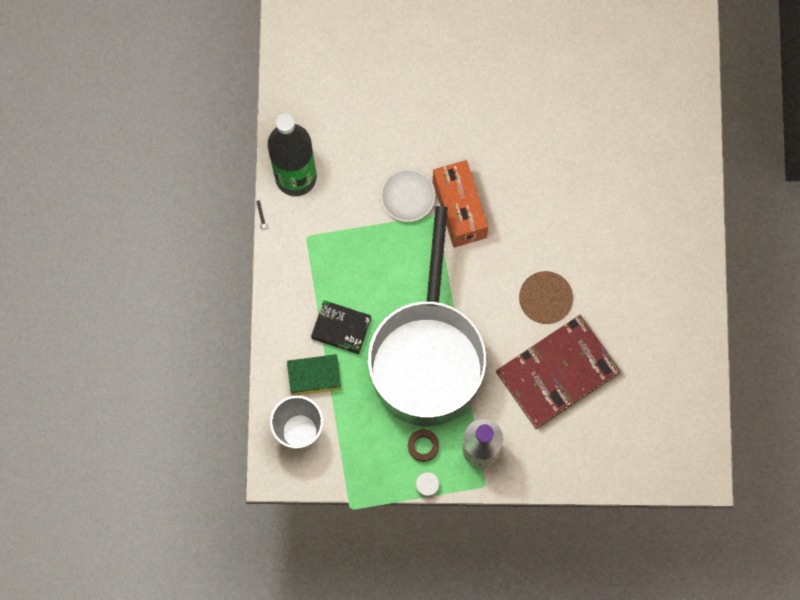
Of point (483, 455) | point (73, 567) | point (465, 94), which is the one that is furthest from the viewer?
point (73, 567)

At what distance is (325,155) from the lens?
343.3cm

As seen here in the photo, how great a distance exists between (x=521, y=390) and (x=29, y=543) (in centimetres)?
122.2

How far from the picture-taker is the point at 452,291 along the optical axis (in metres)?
3.37

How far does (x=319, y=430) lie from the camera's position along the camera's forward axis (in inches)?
126.35

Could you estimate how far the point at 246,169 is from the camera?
4.13 m

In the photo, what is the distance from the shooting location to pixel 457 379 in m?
3.33

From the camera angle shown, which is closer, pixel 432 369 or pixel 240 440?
pixel 432 369

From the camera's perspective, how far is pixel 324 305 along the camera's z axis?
10.949 ft

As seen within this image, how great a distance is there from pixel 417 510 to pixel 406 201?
32.37 inches

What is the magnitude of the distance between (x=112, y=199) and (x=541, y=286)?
1166mm

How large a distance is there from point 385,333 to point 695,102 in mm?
716

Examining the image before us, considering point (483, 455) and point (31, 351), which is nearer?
point (483, 455)

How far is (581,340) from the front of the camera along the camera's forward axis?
3323 millimetres

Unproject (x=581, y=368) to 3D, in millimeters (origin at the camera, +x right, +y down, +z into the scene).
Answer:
(317, 120, 3311)

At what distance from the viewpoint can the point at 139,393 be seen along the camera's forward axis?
4.01 metres

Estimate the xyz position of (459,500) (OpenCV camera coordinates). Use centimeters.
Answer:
(10.3, 34.8, 328.4)

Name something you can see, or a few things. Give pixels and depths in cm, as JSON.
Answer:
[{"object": "bowl", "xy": [407, 195], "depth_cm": 341.0}]
